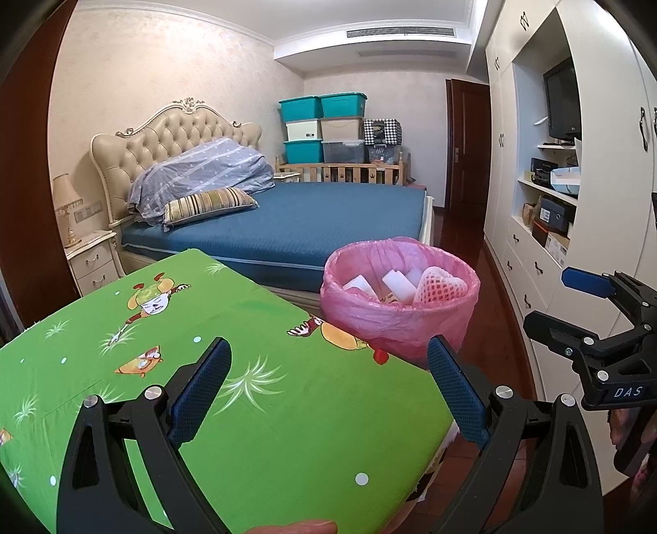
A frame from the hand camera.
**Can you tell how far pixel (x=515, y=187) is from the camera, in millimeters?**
1436 millimeters.

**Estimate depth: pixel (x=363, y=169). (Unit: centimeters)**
300.0 centimeters.

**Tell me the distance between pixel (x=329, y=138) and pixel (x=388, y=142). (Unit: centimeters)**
78.5 centimeters.

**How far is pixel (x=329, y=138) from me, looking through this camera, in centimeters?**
298.0 centimeters.

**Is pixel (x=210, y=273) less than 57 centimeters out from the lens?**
Yes.

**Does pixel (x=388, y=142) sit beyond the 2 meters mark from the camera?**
Yes.

